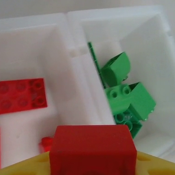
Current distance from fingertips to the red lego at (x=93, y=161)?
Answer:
3 cm
